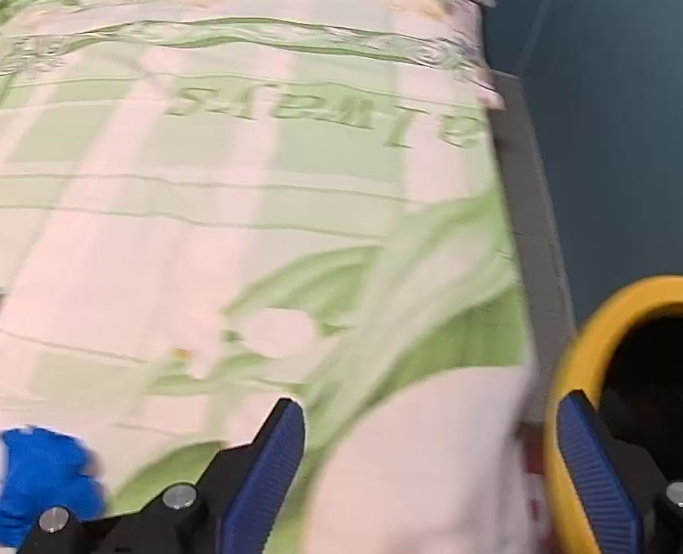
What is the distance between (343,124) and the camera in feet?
1.445

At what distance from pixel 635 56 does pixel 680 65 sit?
18.5cm

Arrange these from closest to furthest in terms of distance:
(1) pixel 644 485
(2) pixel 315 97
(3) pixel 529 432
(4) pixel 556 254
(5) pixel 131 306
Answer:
(1) pixel 644 485, (3) pixel 529 432, (5) pixel 131 306, (2) pixel 315 97, (4) pixel 556 254

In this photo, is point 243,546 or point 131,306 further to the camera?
point 131,306

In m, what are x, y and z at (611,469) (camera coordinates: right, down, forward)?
(0.051, 0.038, 0.074)

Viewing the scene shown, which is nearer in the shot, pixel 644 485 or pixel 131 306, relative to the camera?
pixel 644 485

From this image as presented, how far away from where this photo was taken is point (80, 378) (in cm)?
27.0

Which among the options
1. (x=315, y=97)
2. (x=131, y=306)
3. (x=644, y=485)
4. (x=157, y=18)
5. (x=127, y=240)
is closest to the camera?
(x=644, y=485)

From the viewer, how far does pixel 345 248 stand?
34.8 cm

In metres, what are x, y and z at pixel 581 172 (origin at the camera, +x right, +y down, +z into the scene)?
(0.543, -0.248, 0.947)

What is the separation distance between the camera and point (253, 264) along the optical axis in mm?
336

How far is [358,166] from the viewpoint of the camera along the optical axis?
0.407m

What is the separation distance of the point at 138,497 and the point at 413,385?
0.183 m

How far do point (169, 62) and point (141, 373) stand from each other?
1.321ft

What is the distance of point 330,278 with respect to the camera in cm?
33.1

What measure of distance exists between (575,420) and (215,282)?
0.274 meters

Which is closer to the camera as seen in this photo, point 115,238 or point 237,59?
point 115,238

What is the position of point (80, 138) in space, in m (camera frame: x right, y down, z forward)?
(-0.284, -0.144, 0.423)

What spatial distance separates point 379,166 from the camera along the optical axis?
408 mm

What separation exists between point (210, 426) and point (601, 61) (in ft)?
3.623

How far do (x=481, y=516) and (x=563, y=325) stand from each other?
755mm

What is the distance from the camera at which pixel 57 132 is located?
43.0 centimetres

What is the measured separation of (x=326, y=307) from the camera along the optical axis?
1.034 feet
